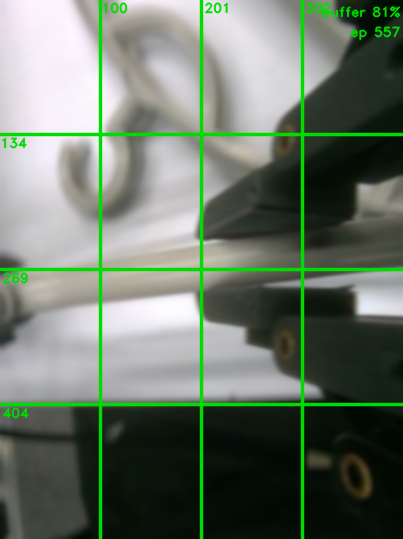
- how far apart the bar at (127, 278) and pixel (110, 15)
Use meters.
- 0.246 metres
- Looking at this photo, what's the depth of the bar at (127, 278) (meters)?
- 0.115 metres
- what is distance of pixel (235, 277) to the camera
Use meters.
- 0.098 metres
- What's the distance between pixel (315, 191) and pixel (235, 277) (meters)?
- 0.031 metres
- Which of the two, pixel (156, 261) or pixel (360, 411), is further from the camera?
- Pixel (156, 261)
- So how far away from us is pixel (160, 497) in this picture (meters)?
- 0.300 metres
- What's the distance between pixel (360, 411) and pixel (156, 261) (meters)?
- 0.070 metres
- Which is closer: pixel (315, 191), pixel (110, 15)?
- Pixel (315, 191)
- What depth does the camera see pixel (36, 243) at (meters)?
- 0.299 metres
